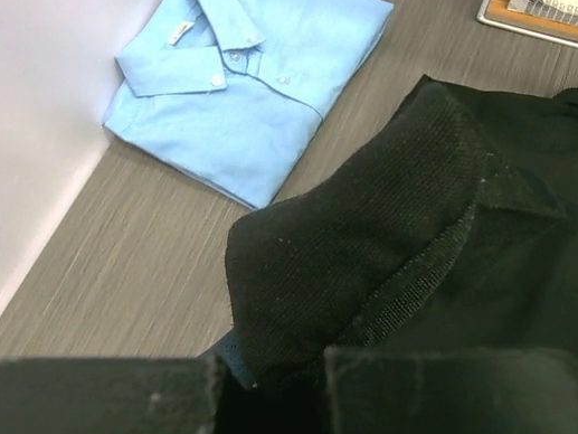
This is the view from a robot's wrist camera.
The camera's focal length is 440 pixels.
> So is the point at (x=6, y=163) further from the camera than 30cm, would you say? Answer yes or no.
yes
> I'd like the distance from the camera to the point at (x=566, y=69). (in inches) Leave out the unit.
17.6
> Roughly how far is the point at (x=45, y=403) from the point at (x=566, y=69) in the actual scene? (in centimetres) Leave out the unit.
54.3
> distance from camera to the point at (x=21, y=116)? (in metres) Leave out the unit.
0.398
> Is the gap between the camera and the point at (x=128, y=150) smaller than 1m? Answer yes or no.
yes
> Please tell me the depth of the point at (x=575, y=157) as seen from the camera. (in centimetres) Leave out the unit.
40.2
